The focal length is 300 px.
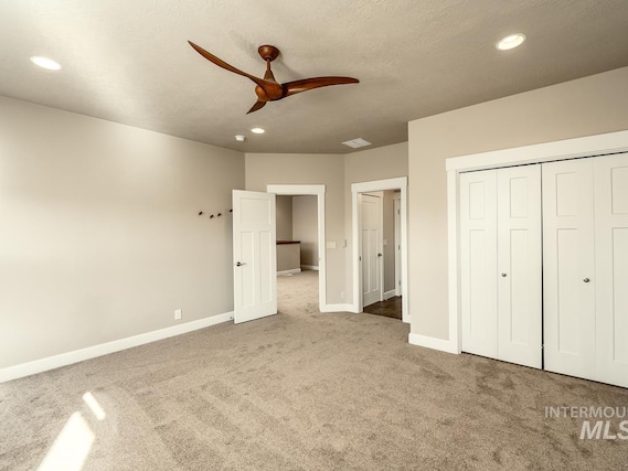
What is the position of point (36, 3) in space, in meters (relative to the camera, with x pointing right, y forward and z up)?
(-1.60, 1.78, 1.35)

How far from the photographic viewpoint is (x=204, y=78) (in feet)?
8.57

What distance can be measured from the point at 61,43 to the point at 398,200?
554cm

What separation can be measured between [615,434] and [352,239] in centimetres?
367

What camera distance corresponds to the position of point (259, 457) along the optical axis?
6.07 feet

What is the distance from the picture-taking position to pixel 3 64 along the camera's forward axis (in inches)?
94.6

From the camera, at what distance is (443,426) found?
208 cm

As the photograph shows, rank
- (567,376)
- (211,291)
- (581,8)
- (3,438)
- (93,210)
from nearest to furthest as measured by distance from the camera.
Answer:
1. (581,8)
2. (3,438)
3. (567,376)
4. (93,210)
5. (211,291)

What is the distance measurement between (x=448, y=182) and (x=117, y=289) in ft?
13.3

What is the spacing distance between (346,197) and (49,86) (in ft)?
12.9

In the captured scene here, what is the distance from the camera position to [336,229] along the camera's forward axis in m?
5.21

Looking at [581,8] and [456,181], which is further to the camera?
[456,181]

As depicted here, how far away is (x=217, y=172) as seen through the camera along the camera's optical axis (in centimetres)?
470

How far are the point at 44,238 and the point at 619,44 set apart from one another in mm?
5287

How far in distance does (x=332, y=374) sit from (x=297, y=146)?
3.26 meters

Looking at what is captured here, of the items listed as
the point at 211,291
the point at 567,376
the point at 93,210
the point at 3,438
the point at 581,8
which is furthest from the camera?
the point at 211,291

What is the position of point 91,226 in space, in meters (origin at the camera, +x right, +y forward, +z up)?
(-2.52, 3.46, 0.10)

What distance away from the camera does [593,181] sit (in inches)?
102

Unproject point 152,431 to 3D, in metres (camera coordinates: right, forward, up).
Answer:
(-1.13, 2.13, -1.37)

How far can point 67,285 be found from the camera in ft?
10.8

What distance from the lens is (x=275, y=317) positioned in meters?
4.92

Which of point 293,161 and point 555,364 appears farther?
point 293,161

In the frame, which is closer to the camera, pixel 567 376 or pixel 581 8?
pixel 581 8
